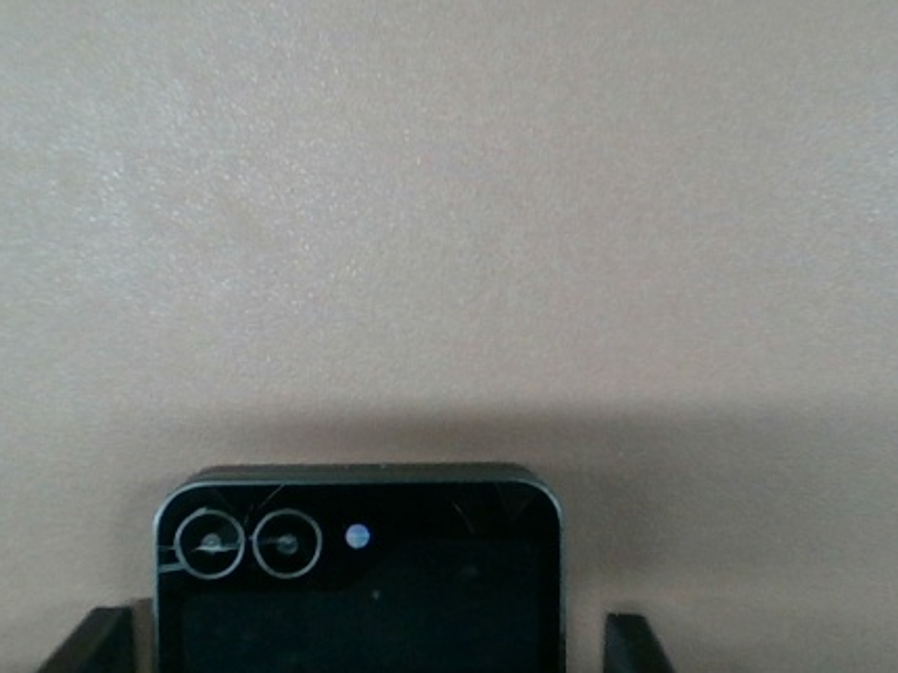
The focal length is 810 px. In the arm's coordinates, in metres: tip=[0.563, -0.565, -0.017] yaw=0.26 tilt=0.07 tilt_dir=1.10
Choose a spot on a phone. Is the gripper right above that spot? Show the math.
Phone: at (362, 617)
Going straight down, the gripper lands at: (371, 630)
Gap right in the image ≈ -0.001 m
Gap up in the image ≈ 0.014 m
Image right, in the arm's axes = (cos(yaw), sin(yaw)) = (cos(0.26), sin(0.26)) = (0.966, 0.257)
Image up, in the arm's axes = (-sin(yaw), cos(yaw)) = (-0.257, 0.966)
Move = gap right × image right + gap up × image up = -0.001 × (0.966, 0.257) + 0.014 × (-0.257, 0.966) = (-0.005, 0.013) m
New position = tip + move = (0.563, -0.565) + (-0.005, 0.013) = (0.558, -0.552) m
Length of the move = √((-0.005)² + 0.013²) = 0.014 m
Lined up (within 0.02 m)? 0.014 < 0.02, so yes
